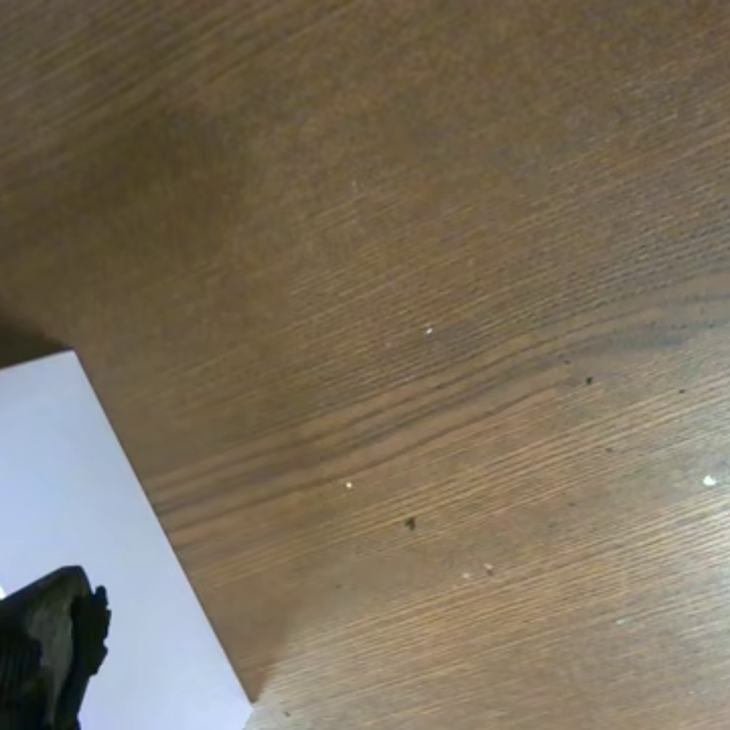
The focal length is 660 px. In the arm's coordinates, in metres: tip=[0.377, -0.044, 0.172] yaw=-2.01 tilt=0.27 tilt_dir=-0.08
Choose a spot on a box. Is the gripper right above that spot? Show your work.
Box: at (9, 434)
Spot straight below the gripper: (457, 372)
Gap right in the image ≈ -0.157 m
Gap up in the image ≈ -0.015 m
Image right, in the arm's axes = (cos(yaw), sin(yaw)) = (cos(-2.01), sin(-2.01)) = (-0.425, -0.905)
Image up, in the arm's axes = (-sin(yaw), cos(yaw)) = (0.905, -0.425)
Move = gap right × image right + gap up × image up = -0.157 × (-0.425, -0.905) + (-0.015) × (0.905, -0.425) = (0.053, 0.148) m
Target = tip + move = (0.377, -0.044) + (0.053, 0.148) = (0.430, 0.104) m
Length of the move = √(0.053² + 0.148²) = 0.157 m
Lined up (within 0.02 m)? 0.157 ≥ 0.02, so no
